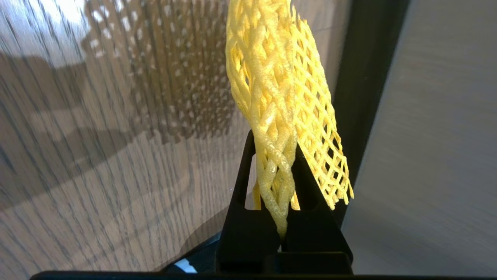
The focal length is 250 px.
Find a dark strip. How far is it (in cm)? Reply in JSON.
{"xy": [377, 16], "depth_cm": 27.7}
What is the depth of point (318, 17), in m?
0.256
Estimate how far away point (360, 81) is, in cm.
31.6
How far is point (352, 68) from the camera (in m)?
0.318
